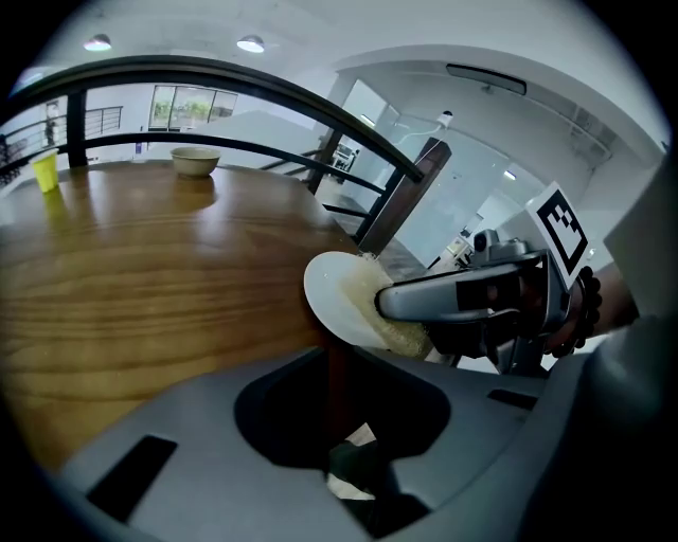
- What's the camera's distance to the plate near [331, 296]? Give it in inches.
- Around 7.7 in.
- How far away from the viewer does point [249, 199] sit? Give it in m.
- About 0.276 m.
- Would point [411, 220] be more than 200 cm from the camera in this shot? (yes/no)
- Yes.
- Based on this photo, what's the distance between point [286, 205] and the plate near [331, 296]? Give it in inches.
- Approximately 9.3 in.
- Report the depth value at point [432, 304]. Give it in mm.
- It's roughly 100 mm from the lens.
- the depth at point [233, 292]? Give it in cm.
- Depth: 14.4 cm.
